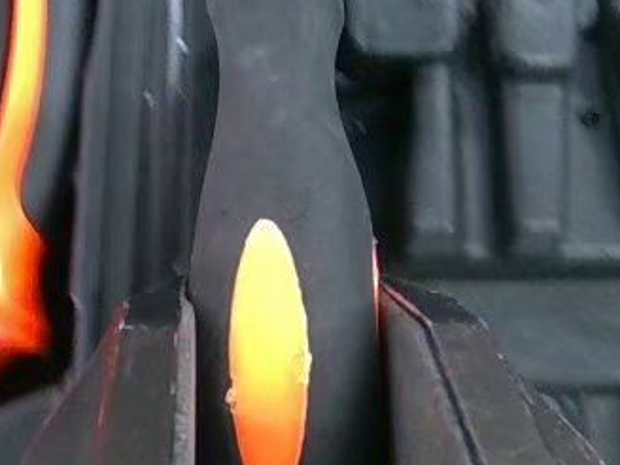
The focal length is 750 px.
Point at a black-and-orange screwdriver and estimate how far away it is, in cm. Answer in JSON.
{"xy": [282, 377], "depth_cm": 7.6}
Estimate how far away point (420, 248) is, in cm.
11.3
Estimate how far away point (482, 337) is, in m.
0.073
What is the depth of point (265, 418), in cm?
7.6
